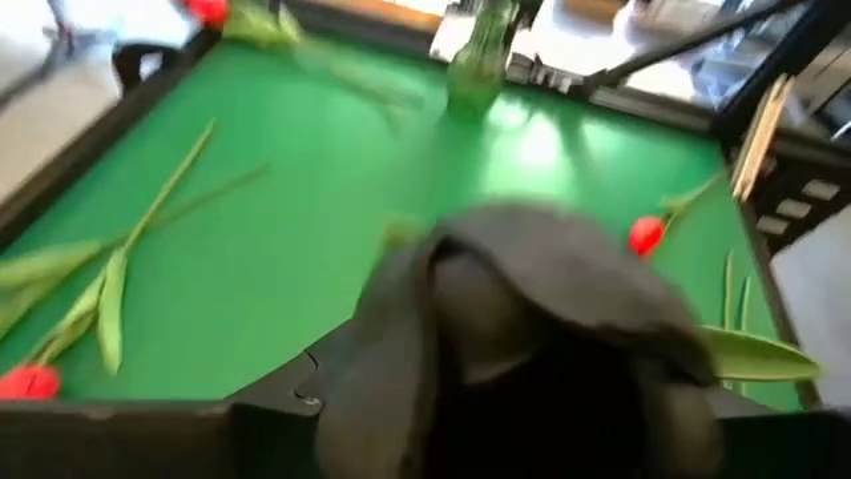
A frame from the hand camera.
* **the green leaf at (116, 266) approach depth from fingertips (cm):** 22.6
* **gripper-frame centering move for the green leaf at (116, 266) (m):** 0.269 to the left, 0.082 down
